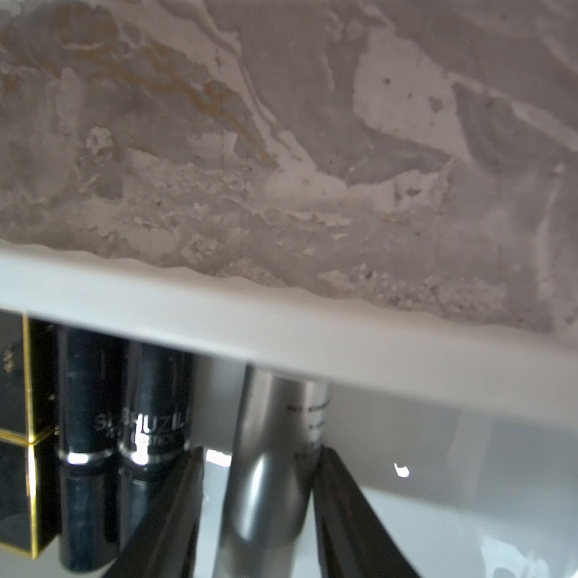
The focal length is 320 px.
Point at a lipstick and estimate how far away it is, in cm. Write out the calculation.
Pixel: (92, 352)
Edges: (59, 449), (116, 449)
Span in the image = 116 - 59 = 57 px
True span ~ 1.6 cm
Distance = focal length * true span / span in the image = 320 * 1.6 / 57 = 9.0 cm
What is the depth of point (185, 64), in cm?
9.2
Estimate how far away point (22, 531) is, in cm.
10.0
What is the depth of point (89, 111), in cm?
10.1
